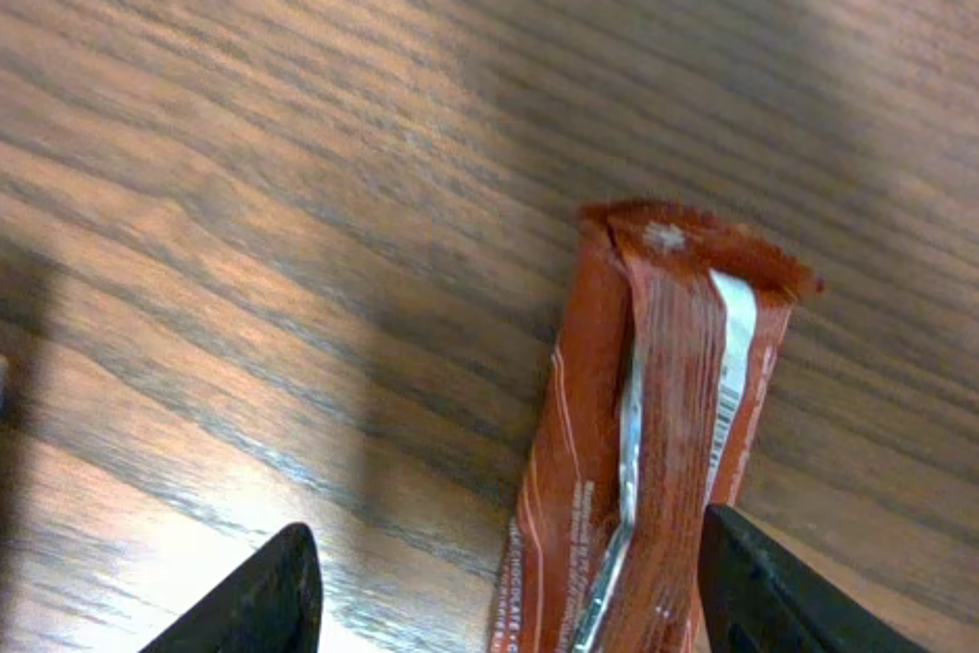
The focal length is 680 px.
### Are the gripper fingertips closer than 10 cm to the red-orange snack packet at pixel (687, 293)?
yes

